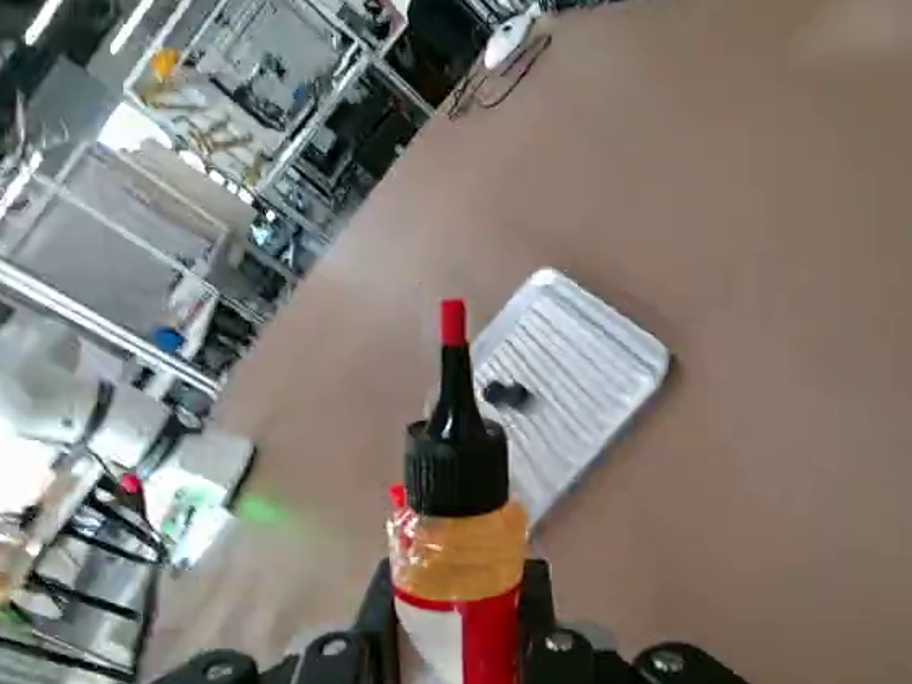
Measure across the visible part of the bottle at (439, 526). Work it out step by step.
Real size ≈ 2.8 cm
Endpoints: (388, 526), (526, 526)
Size in pixels = 526 − 388 = 138 px
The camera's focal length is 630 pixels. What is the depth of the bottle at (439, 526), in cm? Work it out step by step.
Distance = focal length × real size ÷ size in pixels = 630 × 2.8 ÷ 138 = 12.8 cm
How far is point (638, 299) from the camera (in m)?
0.517
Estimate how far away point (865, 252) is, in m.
0.377
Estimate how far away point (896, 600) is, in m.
0.267
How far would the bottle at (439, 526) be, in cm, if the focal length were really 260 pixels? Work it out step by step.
Distance = focal length × real size ÷ size in pixels = 260 × 2.8 ÷ 138 = 5.3 cm
